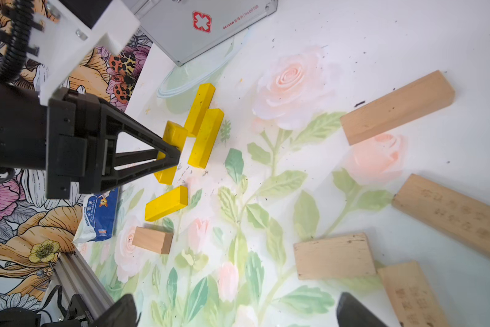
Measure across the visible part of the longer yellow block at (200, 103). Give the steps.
Actual size: about 9.4 cm
Edges: (188, 135), (209, 83)
Apparent size = sqrt((209 - 188)^2 + (135 - 83)^2) = 56 px
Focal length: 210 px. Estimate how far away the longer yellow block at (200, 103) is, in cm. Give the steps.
Depth = focal length * actual size / apparent size = 210 * 9.4 / 56 = 35.2 cm
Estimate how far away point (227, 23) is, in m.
0.371
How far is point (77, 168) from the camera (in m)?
0.149
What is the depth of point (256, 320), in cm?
20.7
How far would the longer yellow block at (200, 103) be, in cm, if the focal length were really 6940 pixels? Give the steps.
Depth = focal length * actual size / apparent size = 6940 * 9.4 / 56 = 1164.9 cm
